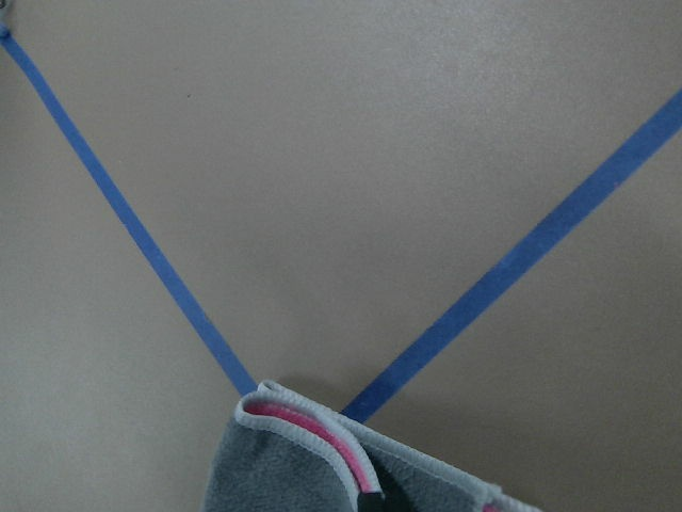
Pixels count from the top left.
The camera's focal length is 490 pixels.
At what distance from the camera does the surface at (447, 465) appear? Close to 7.1in.
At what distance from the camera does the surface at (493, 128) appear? Close to 8.0in.
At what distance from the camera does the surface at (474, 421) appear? Close to 7.5in.
